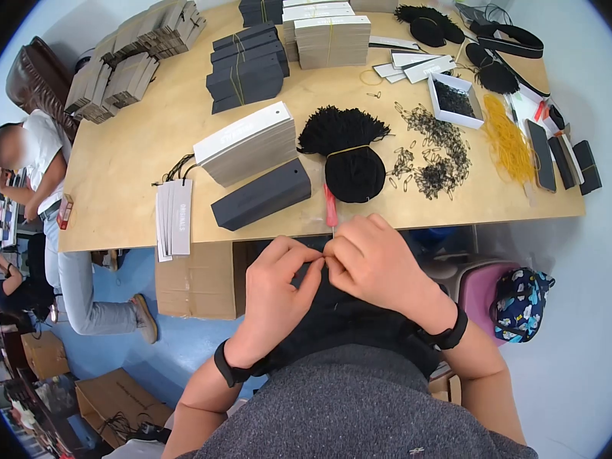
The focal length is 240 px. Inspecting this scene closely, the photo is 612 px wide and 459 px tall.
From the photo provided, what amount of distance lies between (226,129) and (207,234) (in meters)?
0.166

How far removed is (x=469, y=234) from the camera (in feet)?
2.994

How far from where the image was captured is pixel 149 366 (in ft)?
3.359

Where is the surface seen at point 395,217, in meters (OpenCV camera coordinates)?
(0.128, -0.018, 0.321)

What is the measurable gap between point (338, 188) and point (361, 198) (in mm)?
34

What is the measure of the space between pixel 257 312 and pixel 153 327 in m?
1.254

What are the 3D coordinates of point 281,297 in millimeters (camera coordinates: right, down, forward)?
(-25, 69, 231)

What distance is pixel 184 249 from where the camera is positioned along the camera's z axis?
1.105 feet

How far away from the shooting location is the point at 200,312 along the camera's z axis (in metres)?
0.743

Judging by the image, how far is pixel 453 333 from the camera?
22.6 centimetres

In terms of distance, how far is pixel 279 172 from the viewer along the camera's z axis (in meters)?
0.276

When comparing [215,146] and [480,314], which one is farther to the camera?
[480,314]

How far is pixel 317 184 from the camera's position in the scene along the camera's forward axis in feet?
1.115

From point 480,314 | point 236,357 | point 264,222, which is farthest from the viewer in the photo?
point 480,314

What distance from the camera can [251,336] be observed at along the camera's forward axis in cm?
23.5

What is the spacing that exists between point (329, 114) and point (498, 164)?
324 millimetres

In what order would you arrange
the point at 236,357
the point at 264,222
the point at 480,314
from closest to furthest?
1. the point at 236,357
2. the point at 264,222
3. the point at 480,314

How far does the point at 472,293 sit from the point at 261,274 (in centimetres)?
61.8

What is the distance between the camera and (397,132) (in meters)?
0.341

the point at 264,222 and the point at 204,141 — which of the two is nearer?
the point at 204,141

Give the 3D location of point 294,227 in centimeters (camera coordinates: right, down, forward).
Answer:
(-1.7, -0.3, 33.2)

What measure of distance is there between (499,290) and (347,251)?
0.604 meters
